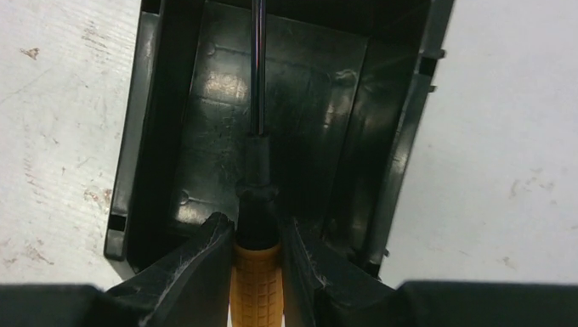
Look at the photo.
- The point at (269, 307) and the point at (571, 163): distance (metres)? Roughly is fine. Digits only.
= 0.23
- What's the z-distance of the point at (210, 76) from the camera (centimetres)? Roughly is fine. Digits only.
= 22
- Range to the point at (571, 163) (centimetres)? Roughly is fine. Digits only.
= 25
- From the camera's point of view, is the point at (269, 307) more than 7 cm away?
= Yes
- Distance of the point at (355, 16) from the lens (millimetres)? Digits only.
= 196
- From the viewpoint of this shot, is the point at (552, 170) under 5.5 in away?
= No
